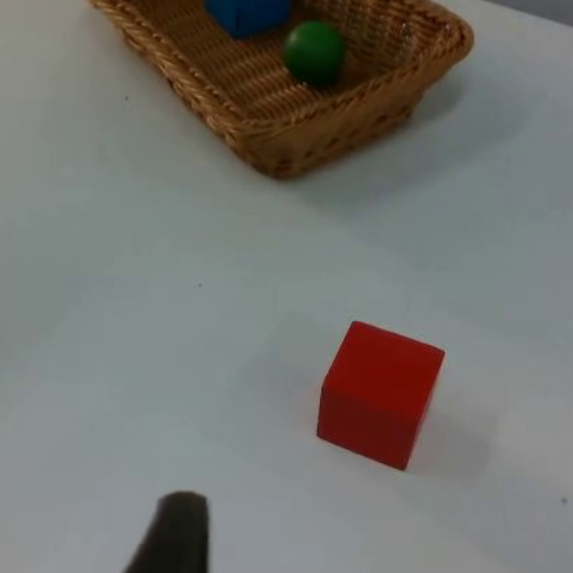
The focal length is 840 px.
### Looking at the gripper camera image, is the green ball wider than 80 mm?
No.

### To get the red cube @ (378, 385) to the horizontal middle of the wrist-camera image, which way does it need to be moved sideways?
Left.

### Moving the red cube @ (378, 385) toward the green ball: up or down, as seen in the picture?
Up.

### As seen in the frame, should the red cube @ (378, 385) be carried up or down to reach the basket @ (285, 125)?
Up.

